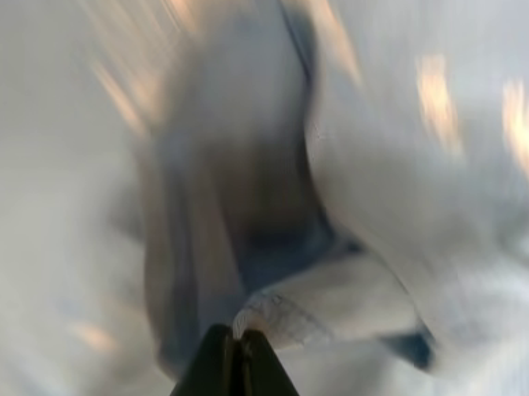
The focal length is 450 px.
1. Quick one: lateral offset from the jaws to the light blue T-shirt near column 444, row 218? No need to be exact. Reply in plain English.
7 cm right.
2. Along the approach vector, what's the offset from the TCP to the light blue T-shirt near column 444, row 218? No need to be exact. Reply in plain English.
Around 6 cm to go.
